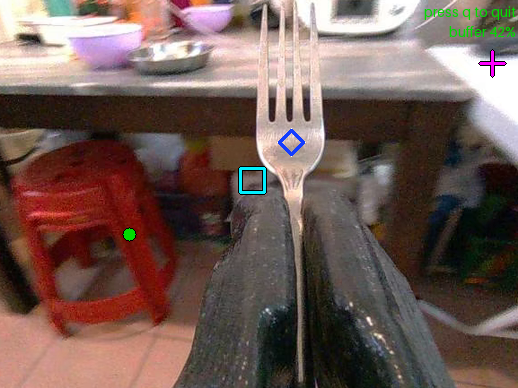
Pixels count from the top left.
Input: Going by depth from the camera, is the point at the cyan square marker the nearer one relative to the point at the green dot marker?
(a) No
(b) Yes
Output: a
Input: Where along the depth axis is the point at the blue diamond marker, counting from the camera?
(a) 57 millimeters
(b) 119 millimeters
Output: b
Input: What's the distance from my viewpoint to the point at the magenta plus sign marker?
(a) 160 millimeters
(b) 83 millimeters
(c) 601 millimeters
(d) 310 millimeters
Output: c
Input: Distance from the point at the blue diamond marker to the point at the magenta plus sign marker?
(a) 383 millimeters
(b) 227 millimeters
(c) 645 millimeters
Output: c
